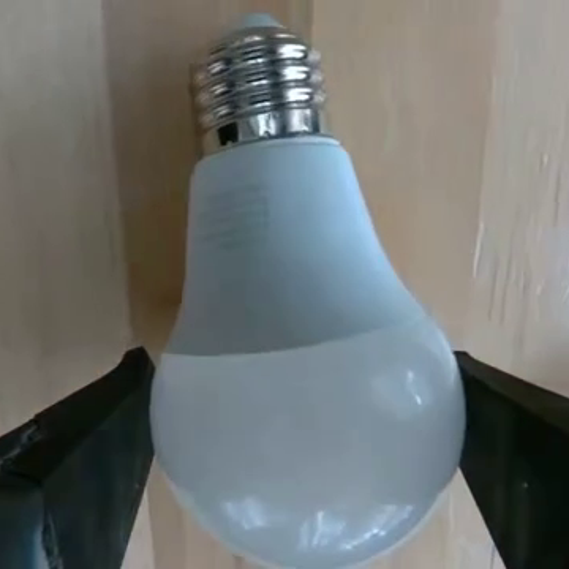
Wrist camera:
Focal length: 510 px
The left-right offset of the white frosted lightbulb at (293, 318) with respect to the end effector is 0.5 centimetres to the left.
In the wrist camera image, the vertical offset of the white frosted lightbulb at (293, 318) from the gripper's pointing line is 2.3 centimetres up.
